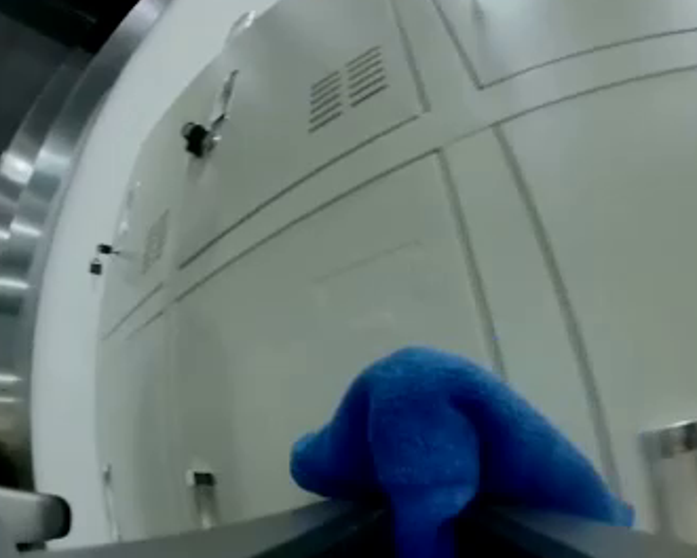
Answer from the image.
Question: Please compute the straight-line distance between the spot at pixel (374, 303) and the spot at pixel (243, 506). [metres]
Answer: Approx. 0.156 metres

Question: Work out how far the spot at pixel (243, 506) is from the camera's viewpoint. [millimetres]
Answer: Approx. 174 millimetres

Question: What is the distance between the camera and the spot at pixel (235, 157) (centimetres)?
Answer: Approx. 29.7 centimetres

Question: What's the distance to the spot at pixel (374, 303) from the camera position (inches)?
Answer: Approx. 6.0 inches

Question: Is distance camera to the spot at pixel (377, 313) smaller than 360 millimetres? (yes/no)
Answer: Yes

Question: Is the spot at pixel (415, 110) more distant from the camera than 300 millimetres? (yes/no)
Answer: No

